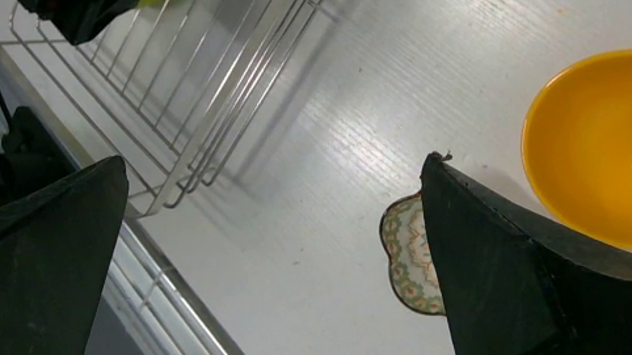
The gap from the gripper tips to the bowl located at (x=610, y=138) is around 26.6cm.
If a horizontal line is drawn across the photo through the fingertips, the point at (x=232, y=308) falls below it.
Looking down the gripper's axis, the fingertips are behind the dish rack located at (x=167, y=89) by 27.5cm.
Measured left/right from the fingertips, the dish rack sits 12.4cm left.
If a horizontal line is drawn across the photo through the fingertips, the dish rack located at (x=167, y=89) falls above it.
